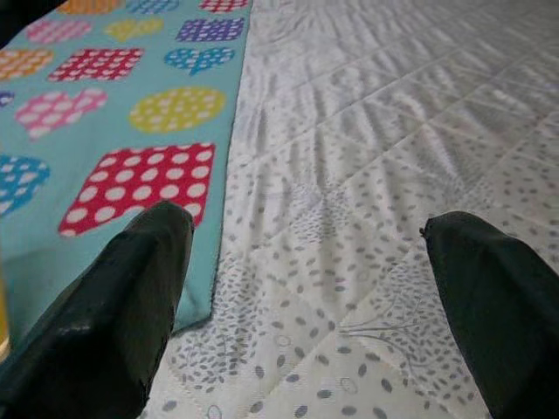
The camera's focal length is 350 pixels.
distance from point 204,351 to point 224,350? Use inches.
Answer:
~0.5 inches
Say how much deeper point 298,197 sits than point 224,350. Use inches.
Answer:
~4.6 inches
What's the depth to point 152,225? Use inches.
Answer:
~3.1 inches
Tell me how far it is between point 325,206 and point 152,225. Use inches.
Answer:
~10.7 inches
